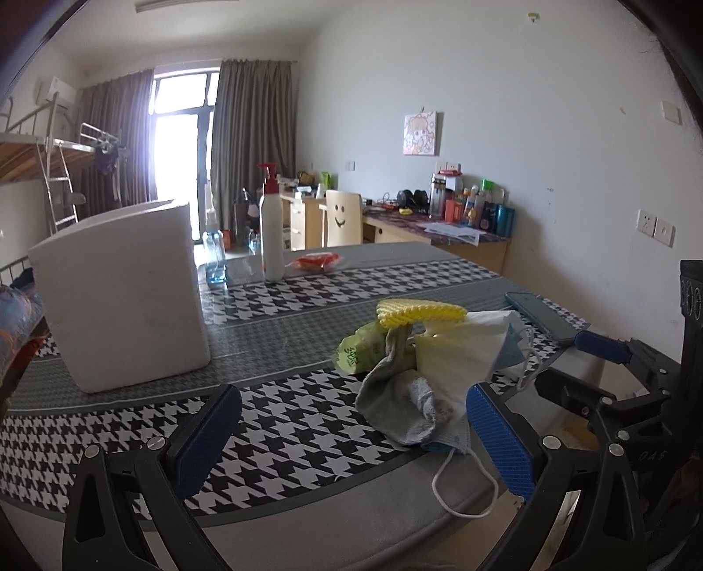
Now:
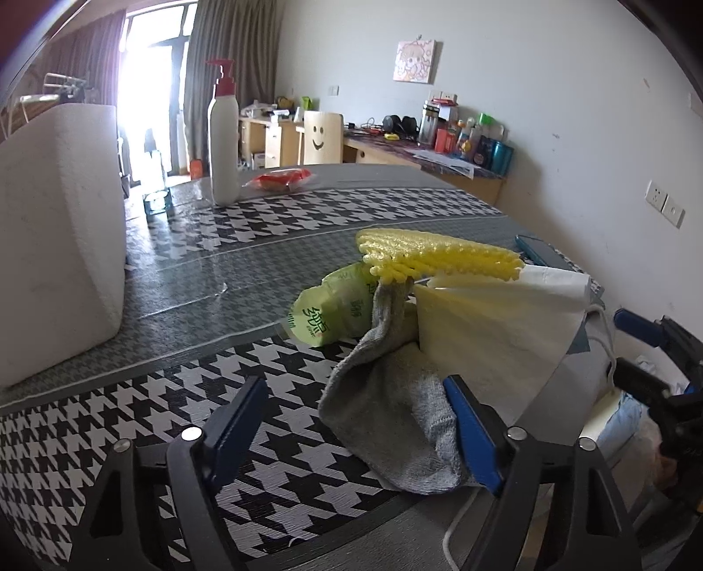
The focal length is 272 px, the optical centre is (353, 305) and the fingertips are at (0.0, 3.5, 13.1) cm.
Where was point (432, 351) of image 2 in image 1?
[423, 369]
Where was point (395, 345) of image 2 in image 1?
[401, 369]
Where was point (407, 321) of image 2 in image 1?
[409, 357]
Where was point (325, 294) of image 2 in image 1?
[357, 339]
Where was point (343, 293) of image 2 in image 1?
[369, 339]
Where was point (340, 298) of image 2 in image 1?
[366, 342]
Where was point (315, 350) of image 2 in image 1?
[351, 376]
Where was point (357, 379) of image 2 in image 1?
[378, 389]
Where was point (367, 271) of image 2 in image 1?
[379, 324]
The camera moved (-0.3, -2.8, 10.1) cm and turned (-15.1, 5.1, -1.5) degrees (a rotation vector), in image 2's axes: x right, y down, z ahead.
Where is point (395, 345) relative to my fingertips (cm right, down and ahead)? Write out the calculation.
In image 1: (401, 369)
Lens distortion: small
Corrected for the turn = (401, 369) rotated by (15.1, -5.1, 1.5) degrees = (375, 297)
Shift in y = 297 - 345 = -48 px
Pixels from centre = 297 - 305 = -8 px
Depth = (focal length * move down - pixels from centre * move ahead) / shift = (272 * (-2.8) - (-8) * 10.1) / (-48) = (-761.6 - (-80.8)) / (-48) = -680.8 / (-48) = 14.2 cm
Right of the camera = (x - centre x) * depth / focal length = (395 - 353) * 14.2 / 272 = 2.2 cm
Down from the camera = (y - centre y) * depth / focal length = (345 - 305) * 14.2 / 272 = 2.1 cm
From the fingertips = (right, down, depth) - fingertips = (2.2, 2.1, 14.2) - (0.0, 3.5, 13.1) = (2.2, -1.4, 1.1) cm
Between the fingers? maybe
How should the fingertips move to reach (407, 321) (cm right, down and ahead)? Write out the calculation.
In image 1: (409, 357)
Lens distortion: small
Corrected for the turn = (409, 357) rotated by (15.1, -5.1, 1.5) degrees = (383, 285)
Shift in y = 285 - 321 = -36 px
Pixels from centre = 285 - 305 = -20 px
Depth = (focal length * move down - pixels from centre * move ahead) / shift = (272 * (-2.8) - (-20) * 10.1) / (-36) = (-761.6 - (-202)) / (-36) = -559.6 / (-36) = 15.5 cm
Right of the camera = (x - centre x) * depth / focal length = (407 - 353) * 15.5 / 272 = 3.1 cm
Down from the camera = (y - centre y) * depth / focal length = (321 - 305) * 15.5 / 272 = 0.9 cm
From the fingertips = (right, down, depth) - fingertips = (3.1, 0.9, 15.5) - (0.0, 3.5, 13.1) = (3.1, -2.6, 2.4) cm
Between the fingers? no
